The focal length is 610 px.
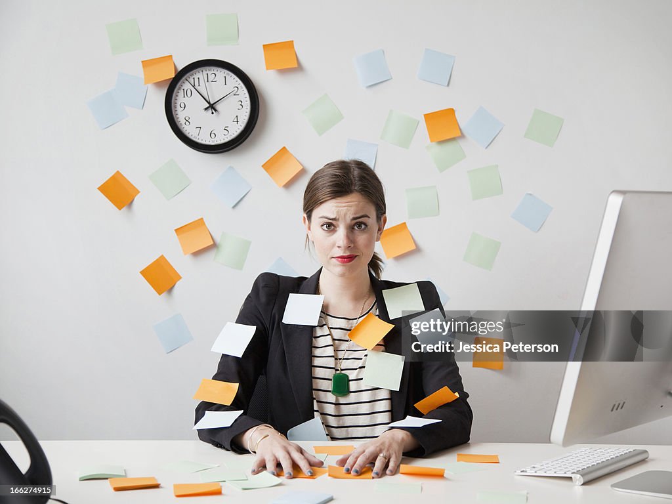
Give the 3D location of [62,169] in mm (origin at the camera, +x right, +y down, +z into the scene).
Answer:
(-931, -280, 2082)

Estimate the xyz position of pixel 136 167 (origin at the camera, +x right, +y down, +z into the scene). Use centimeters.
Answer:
(-68, -29, 207)

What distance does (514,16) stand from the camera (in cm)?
199

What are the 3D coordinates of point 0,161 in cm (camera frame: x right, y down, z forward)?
(-114, -31, 209)

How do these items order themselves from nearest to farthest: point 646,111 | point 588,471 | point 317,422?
point 588,471, point 317,422, point 646,111

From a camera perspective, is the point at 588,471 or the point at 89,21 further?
the point at 89,21

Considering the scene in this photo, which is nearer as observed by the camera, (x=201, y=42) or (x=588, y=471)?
(x=588, y=471)

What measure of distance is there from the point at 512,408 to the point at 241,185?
1.17m

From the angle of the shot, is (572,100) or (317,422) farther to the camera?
(572,100)

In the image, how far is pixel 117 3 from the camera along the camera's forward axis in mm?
2057

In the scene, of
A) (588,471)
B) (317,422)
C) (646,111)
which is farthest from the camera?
(646,111)

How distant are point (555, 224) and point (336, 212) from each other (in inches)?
32.4

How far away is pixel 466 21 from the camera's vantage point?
2.00m

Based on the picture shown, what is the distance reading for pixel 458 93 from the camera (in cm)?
200

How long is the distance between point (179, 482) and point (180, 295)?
111cm

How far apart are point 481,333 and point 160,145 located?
1243 mm

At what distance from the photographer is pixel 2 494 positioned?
30.8 inches

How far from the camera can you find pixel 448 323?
1.95m

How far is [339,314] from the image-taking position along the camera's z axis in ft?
5.31

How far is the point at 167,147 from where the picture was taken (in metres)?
2.07

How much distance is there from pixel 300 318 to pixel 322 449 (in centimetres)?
41

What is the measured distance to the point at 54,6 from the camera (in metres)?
2.06

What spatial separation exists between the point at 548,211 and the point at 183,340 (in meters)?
1.29
